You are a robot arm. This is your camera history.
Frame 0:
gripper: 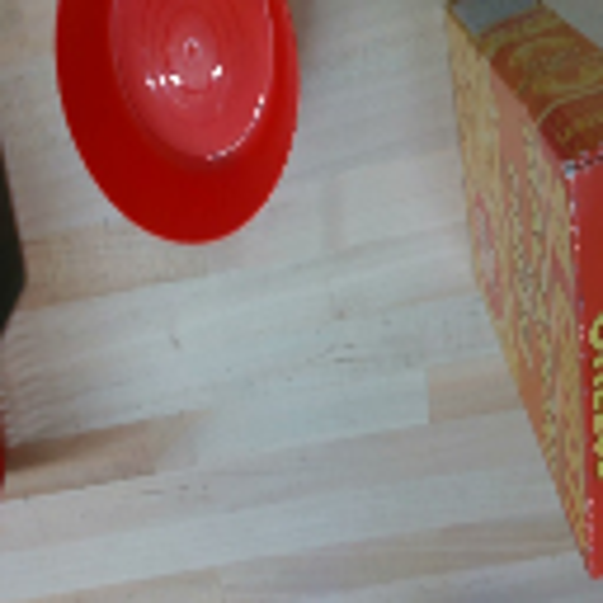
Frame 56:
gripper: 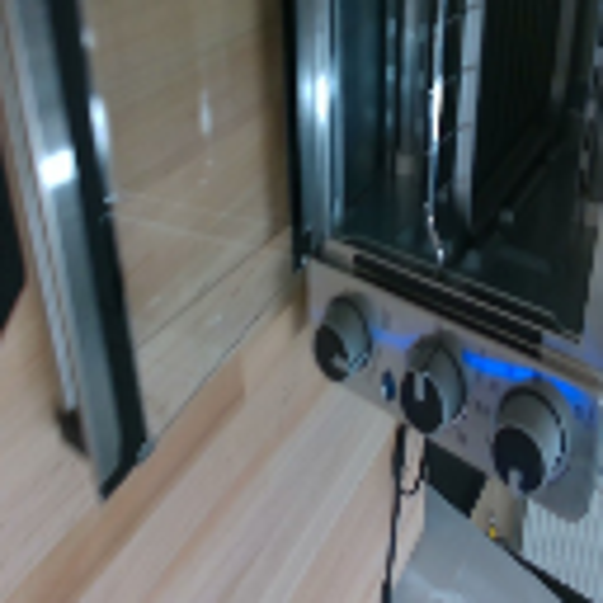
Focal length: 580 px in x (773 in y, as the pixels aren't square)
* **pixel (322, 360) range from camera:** 39 centimetres.
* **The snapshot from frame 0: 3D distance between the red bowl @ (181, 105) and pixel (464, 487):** 28 centimetres.
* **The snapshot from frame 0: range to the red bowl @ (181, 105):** 33 centimetres.
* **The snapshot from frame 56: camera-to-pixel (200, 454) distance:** 38 centimetres.
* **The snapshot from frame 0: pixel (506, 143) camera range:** 24 centimetres.
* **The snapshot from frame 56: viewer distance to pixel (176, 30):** 30 centimetres.
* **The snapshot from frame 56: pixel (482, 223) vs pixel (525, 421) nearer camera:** Pixel (525, 421).
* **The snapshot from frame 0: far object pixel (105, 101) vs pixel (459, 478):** Pixel (459, 478).
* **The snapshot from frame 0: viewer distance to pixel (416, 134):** 33 centimetres.
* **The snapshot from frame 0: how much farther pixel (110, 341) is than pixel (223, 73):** 6 centimetres.
